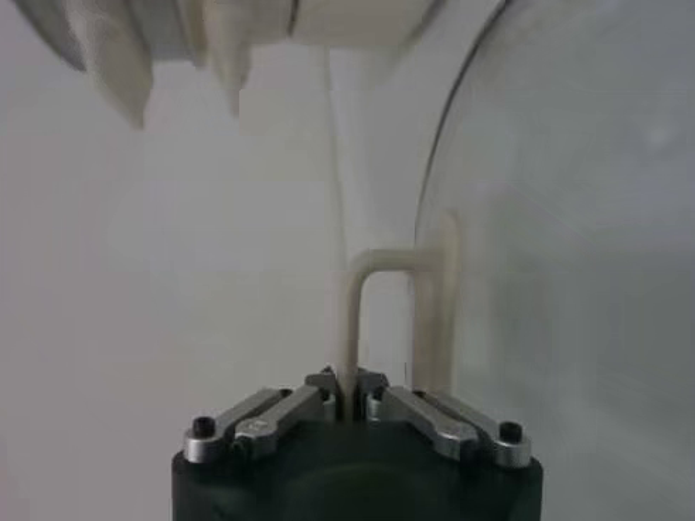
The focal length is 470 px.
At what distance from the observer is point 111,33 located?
200 millimetres

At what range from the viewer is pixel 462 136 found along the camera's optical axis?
267 mm

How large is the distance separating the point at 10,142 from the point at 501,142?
1.847ft

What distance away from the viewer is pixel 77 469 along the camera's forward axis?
55.6 cm

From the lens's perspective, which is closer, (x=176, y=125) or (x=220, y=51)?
(x=220, y=51)

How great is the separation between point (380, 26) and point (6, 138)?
1.638 ft

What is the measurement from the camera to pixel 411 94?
0.331 m

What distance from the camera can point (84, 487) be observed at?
55.8 cm

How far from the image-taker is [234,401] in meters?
0.581

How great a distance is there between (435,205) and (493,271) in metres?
0.071

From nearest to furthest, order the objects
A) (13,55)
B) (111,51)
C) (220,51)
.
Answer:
(111,51)
(220,51)
(13,55)

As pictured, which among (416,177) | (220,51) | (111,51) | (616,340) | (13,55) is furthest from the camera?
(13,55)

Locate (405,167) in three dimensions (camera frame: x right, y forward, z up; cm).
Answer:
(4.4, 36.1, 7.1)

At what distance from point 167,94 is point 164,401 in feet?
1.232

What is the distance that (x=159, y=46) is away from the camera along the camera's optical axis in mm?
230

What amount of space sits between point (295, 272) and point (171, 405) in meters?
0.227

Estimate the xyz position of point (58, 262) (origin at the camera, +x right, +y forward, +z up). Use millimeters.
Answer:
(-347, 542, -3)

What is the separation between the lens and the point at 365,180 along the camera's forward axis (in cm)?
47.1

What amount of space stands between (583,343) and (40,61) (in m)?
0.626

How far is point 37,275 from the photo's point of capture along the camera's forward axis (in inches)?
21.21

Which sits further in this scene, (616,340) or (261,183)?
(261,183)

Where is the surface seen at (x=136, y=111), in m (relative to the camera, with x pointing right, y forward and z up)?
(-0.110, 0.239, 0.078)

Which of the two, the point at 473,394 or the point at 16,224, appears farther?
the point at 16,224
